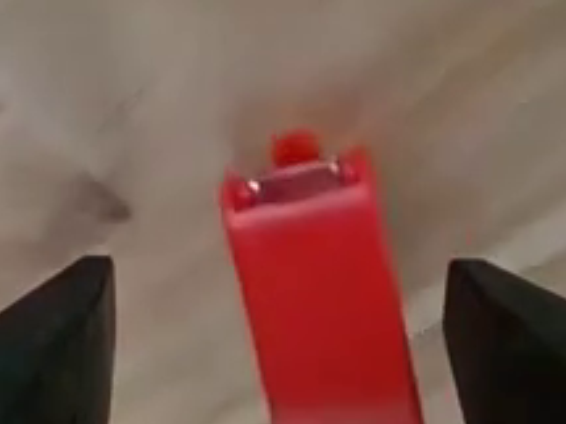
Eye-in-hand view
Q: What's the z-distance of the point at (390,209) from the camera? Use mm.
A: 126 millimeters.
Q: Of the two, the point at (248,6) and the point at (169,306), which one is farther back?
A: The point at (169,306).
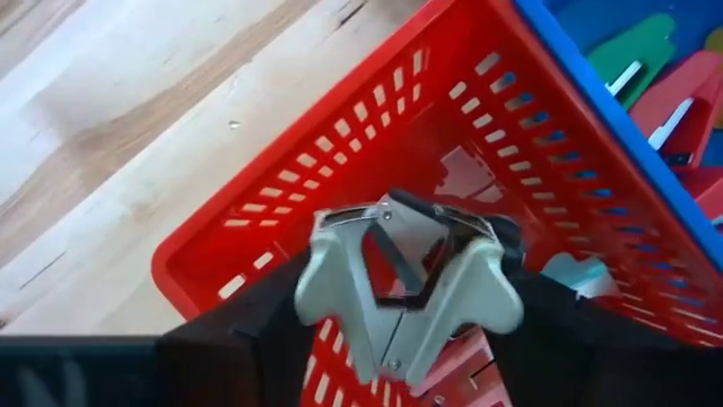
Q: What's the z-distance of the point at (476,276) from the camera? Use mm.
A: 86 millimeters.
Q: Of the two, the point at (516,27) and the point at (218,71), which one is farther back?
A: The point at (218,71).
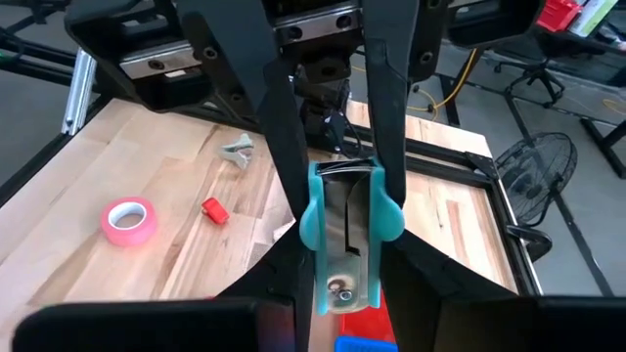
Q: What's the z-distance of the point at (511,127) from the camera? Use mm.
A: 2627 millimeters.
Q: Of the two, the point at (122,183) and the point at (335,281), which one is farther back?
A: The point at (122,183).
